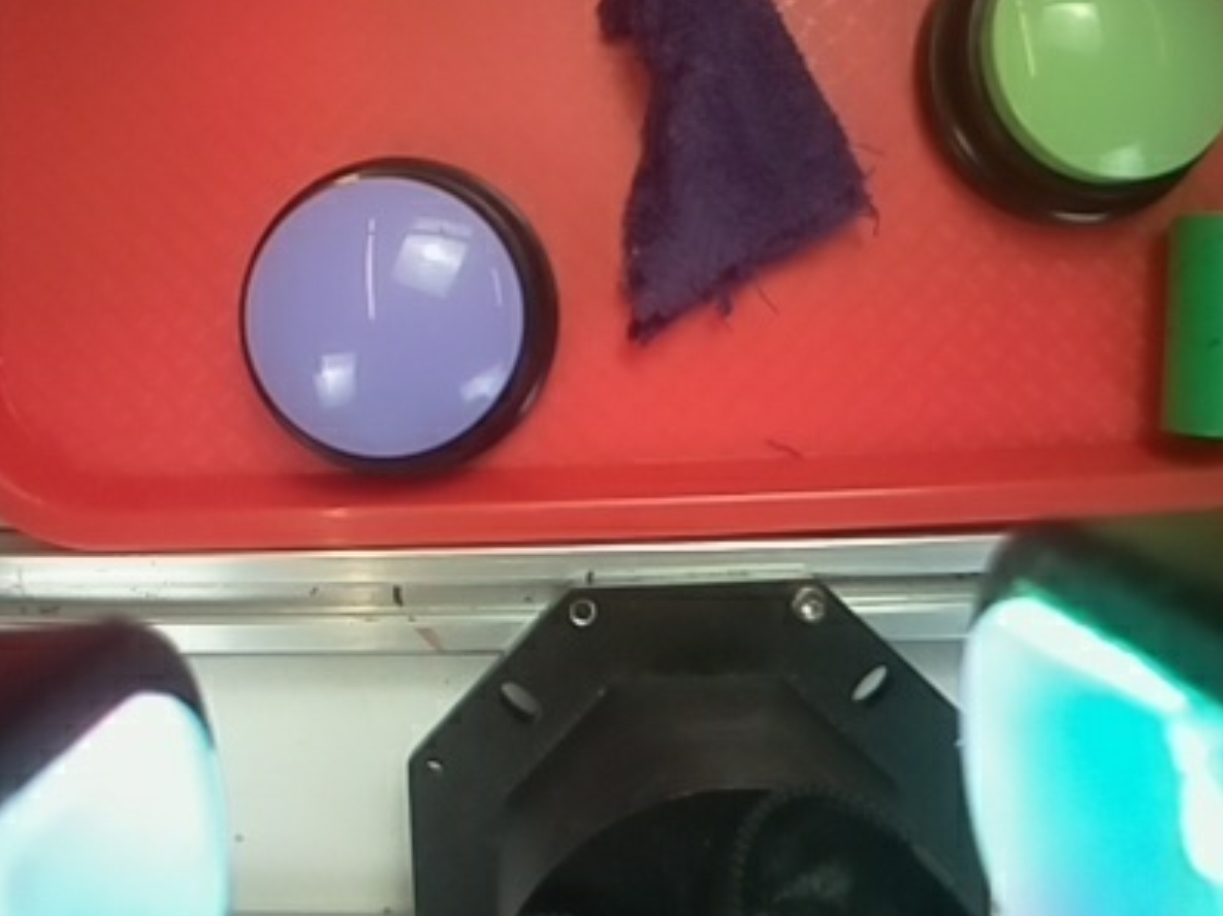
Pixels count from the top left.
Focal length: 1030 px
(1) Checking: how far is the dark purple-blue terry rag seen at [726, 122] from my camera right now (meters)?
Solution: Around 0.270 meters
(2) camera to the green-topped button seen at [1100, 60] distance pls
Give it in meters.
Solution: Around 0.265 meters
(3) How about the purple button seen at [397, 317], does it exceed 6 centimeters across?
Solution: Yep
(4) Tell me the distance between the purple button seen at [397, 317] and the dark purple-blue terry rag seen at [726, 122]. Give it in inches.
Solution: Around 3.9 inches
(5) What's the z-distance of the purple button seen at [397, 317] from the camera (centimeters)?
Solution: Around 25.7 centimeters
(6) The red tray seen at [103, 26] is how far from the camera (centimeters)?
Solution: Around 29.0 centimeters
